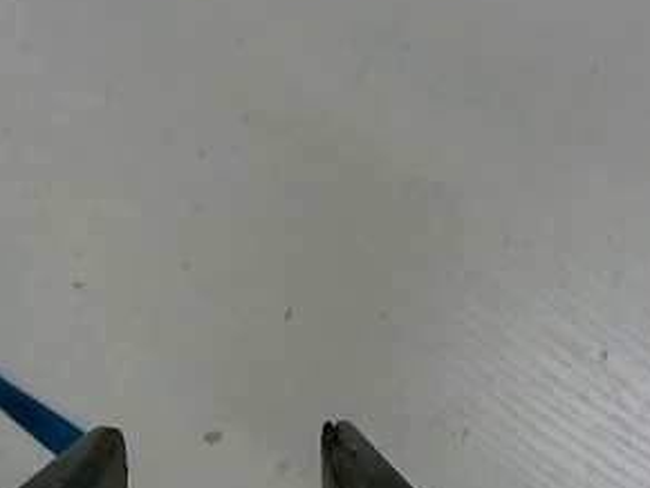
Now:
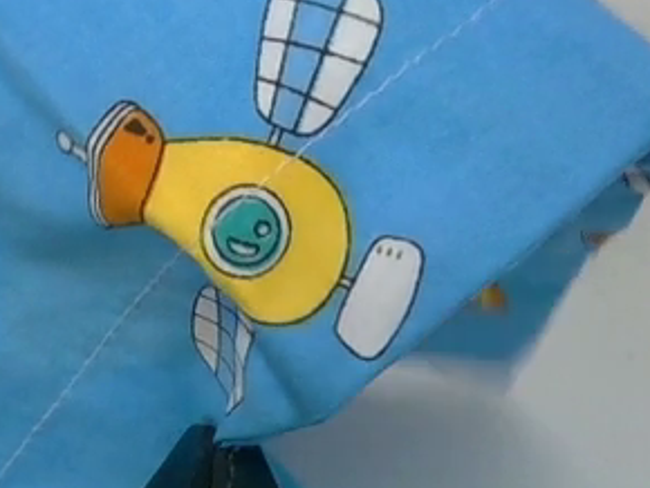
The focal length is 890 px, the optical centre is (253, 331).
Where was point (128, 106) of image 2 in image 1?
out of view
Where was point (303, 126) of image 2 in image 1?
out of view
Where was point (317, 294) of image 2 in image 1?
out of view
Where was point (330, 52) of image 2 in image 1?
out of view
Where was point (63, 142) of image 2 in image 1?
out of view
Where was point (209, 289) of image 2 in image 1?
out of view
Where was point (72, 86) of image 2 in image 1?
out of view
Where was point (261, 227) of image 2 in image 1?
out of view
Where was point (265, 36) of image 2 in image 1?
out of view
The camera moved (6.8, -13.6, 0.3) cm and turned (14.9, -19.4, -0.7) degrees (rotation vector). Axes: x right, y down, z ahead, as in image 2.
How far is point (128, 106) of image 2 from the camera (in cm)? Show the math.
Match in image 1: out of view, so can't triangulate
Depth ≈ 12.1 cm
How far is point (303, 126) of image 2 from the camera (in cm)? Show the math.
Match in image 1: out of view, so can't triangulate
Depth ≈ 11.8 cm
